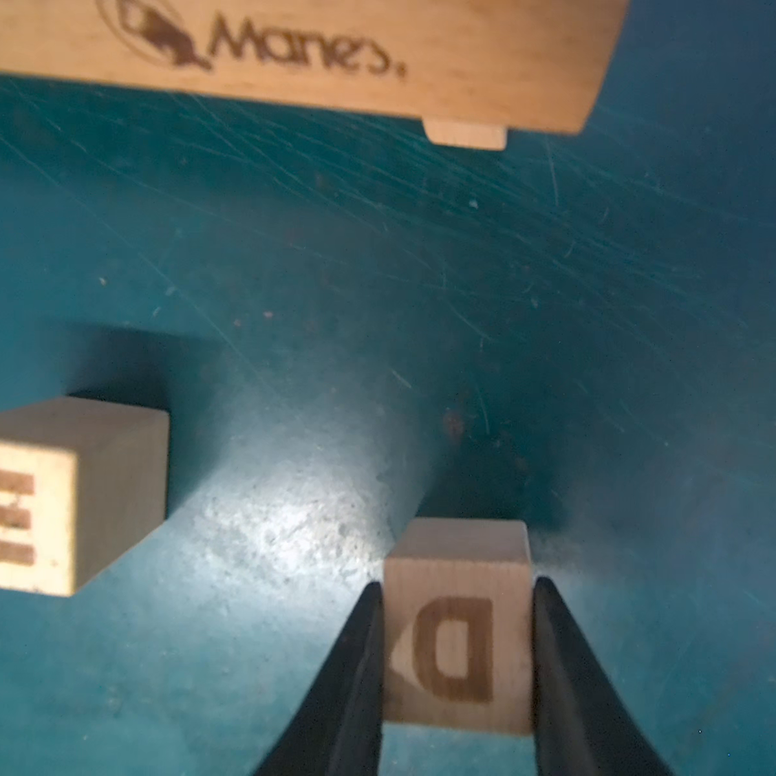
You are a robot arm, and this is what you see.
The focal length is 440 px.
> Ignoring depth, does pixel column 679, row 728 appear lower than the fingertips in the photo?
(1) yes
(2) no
1
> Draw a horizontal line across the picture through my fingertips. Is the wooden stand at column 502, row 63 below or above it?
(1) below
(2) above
2
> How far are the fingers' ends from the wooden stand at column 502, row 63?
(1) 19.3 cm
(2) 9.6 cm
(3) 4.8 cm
2
